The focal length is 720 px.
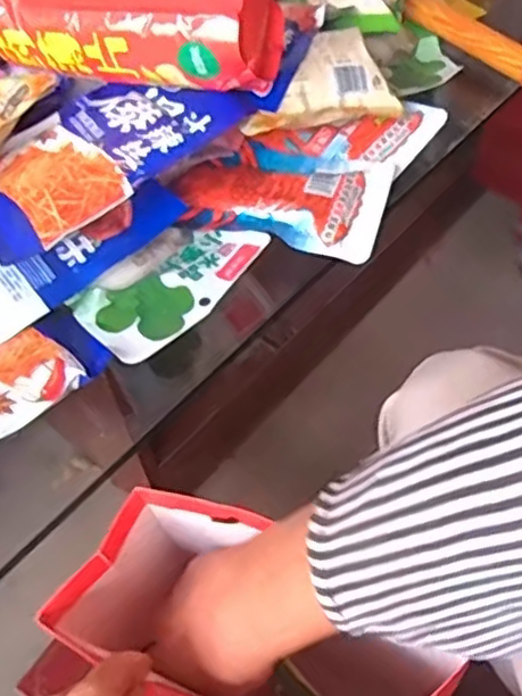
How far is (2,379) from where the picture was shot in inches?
16.01

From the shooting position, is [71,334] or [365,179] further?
[365,179]

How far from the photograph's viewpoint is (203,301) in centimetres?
43.7

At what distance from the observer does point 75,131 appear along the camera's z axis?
0.47 m

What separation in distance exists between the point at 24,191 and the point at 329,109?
0.671 ft

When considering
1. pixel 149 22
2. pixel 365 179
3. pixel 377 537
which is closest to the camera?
pixel 377 537

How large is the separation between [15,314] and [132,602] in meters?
0.18

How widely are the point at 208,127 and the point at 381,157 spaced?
5.13 inches

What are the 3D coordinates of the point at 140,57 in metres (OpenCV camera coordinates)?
(-0.072, -0.178, 0.443)

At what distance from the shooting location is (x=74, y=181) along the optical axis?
1.448ft

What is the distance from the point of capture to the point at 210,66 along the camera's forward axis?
42.7 centimetres

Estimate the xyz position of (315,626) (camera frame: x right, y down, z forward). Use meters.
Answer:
(0.024, 0.117, 0.311)

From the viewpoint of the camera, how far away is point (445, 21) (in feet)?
1.93

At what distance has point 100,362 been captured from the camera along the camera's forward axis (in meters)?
0.42

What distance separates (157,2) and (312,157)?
15.3cm

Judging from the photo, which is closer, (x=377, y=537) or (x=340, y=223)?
(x=377, y=537)

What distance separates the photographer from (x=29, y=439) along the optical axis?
2.980ft

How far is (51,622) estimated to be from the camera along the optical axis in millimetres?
366

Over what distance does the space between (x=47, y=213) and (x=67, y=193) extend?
0.055 feet

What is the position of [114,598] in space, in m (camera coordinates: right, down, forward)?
(-0.081, 0.141, 0.423)

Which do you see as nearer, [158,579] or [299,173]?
[158,579]

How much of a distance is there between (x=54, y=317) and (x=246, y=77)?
0.19m

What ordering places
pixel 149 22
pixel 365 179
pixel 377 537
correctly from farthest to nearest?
pixel 365 179 > pixel 149 22 > pixel 377 537
